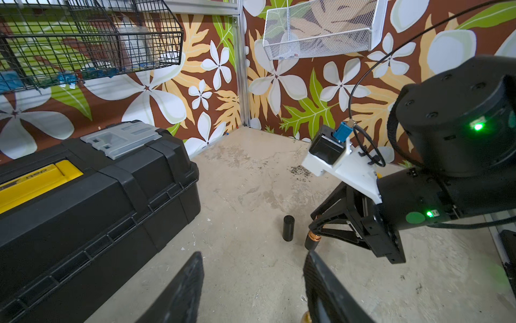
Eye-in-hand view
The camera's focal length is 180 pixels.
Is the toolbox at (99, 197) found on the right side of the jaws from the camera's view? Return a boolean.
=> False
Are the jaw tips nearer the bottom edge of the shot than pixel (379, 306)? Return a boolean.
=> False.
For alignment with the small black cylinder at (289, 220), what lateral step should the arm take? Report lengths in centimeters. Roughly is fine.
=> 6 cm right.
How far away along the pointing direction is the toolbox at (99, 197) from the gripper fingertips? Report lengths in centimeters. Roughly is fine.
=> 12 cm.
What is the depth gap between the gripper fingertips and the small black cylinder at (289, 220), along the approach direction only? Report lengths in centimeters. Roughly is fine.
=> 18 cm.
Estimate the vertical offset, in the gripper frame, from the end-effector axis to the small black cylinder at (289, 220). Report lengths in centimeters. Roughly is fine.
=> 15 cm down.
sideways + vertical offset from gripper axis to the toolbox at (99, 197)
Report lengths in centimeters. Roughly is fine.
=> 20 cm left, 6 cm down.
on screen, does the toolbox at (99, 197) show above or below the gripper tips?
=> Above.
